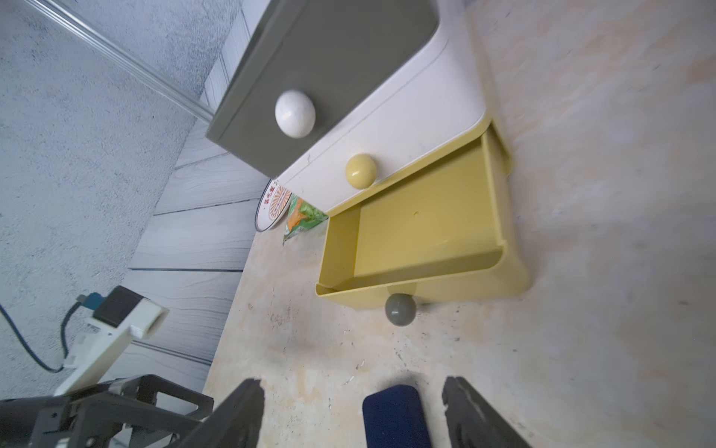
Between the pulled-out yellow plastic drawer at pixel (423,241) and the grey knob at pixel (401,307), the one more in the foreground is the grey knob.
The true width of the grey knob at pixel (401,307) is 2.7 cm.
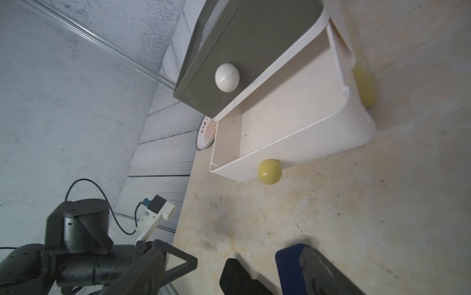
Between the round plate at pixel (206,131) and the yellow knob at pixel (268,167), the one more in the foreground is the yellow knob.
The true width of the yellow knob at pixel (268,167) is 2.6 cm.
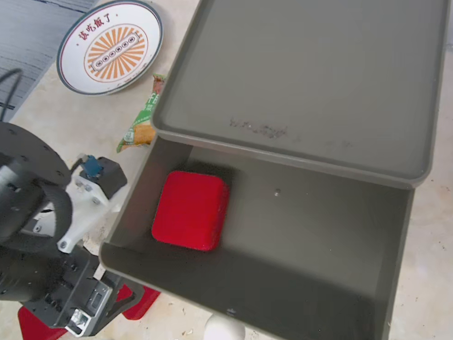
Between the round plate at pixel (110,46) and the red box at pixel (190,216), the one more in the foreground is the red box.
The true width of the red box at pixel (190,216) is 5.4 cm.
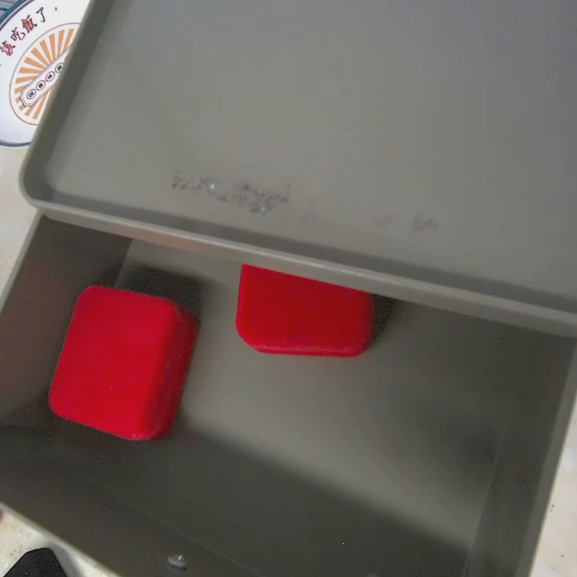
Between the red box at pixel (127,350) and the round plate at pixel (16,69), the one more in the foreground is the red box.
